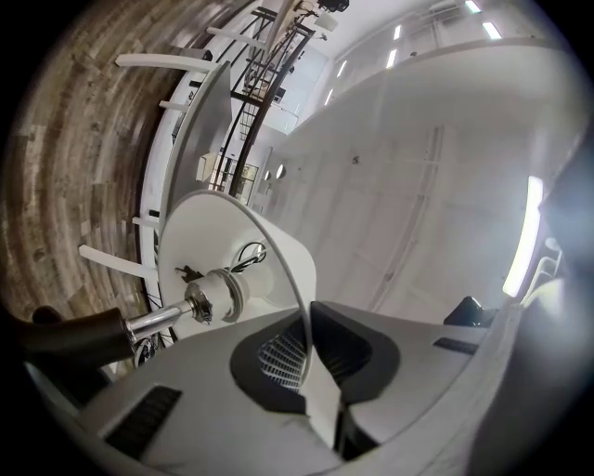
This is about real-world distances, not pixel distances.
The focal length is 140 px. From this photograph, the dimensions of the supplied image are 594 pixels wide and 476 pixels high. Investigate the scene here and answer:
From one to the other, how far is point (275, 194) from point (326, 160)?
3222 millimetres

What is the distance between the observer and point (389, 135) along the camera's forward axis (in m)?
2.339

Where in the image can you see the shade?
[283,280]

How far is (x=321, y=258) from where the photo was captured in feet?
13.053

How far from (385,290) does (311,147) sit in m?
4.965

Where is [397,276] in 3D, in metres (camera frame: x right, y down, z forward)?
(1.591, 0.646, 1.974)

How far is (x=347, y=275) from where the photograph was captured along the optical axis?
3.053 metres

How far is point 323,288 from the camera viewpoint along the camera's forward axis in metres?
3.701

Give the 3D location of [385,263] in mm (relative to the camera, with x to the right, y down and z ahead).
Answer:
(1514, 470, 2237)

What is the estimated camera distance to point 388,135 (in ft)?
7.748

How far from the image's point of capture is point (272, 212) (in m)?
6.742

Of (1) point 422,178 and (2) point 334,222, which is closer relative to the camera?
(1) point 422,178

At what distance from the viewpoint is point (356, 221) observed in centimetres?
307.1

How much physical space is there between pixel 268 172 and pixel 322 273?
18.733 ft

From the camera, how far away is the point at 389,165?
93.76 inches

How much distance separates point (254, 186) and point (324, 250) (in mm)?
5494

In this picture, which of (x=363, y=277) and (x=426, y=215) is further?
(x=363, y=277)

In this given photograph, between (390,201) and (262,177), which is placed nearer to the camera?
(390,201)
